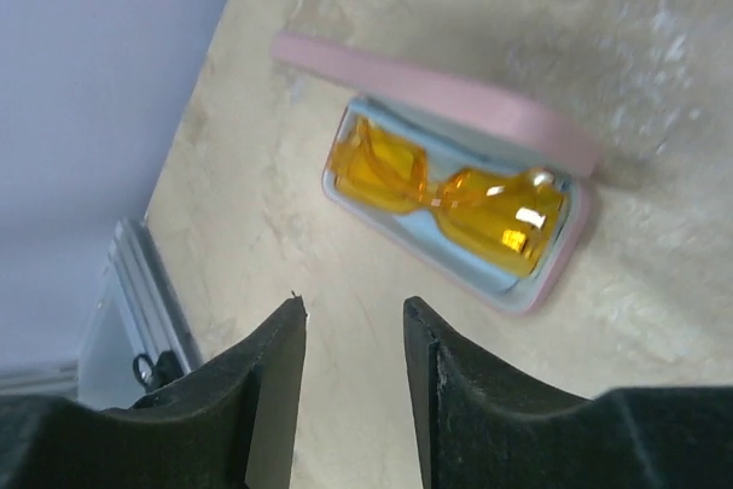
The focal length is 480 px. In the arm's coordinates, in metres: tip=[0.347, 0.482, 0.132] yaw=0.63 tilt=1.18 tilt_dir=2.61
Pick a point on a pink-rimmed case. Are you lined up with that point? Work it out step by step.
Pink-rimmed case: at (498, 126)
Spot straight below the gripper: (516, 307)
Gap right in the picture ≈ 0.038 m, ignoring height (the point only appears left of the landing spot because of the viewpoint)
Gap up in the picture ≈ 0.056 m
Picture right, in the arm's axes = (cos(yaw), sin(yaw)) = (cos(0.63), sin(0.63)) = (0.808, 0.589)
Picture up, in the arm's axes = (-sin(yaw), cos(yaw)) = (-0.589, 0.808)
Move = gap right × picture right + gap up × picture up = 0.038 × (0.808, 0.589) + 0.056 × (-0.589, 0.808) = (-0.002, 0.068) m
New position = tip + move = (0.347, 0.482) + (-0.002, 0.068) = (0.345, 0.550) m
Distance to move = √((-0.002)² + 0.068²) = 0.068 m
Lined up (within 0.02 m)? 0.068 ≥ 0.02, so no
